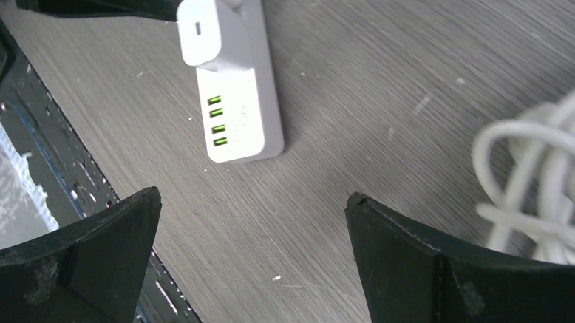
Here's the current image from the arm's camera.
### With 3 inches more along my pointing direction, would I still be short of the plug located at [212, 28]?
yep

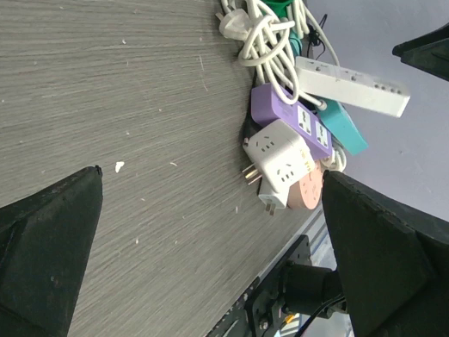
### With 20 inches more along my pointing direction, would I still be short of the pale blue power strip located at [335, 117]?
nope

